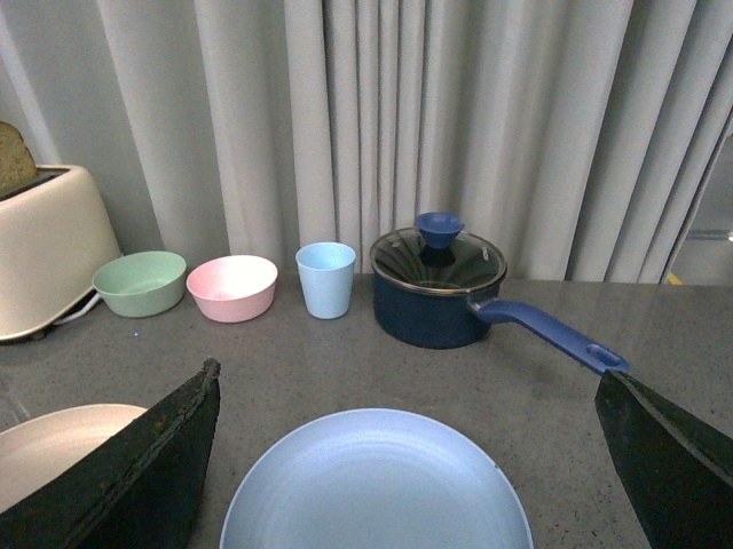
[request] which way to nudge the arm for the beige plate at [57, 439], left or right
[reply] Left for the beige plate at [57, 439].
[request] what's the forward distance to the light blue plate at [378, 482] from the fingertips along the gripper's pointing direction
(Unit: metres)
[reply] Around 0.175 metres forward.
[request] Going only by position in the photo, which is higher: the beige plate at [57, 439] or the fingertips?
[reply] The fingertips are higher in the photo.
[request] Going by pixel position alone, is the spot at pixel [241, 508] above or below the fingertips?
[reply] In the photo, the spot at pixel [241, 508] is below the fingertips.
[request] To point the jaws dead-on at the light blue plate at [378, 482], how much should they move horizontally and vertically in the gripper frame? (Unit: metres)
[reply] It's 0.001 metres right and 0.276 metres down in the gripper's frame.
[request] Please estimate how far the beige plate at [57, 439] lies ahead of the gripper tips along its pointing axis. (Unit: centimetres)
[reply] The beige plate at [57, 439] is 20.1 centimetres ahead.
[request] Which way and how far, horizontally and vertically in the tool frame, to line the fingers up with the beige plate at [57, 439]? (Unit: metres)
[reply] Aligning the claw with the beige plate at [57, 439] in the gripper's own frame takes 0.285 metres left and 0.257 metres down.
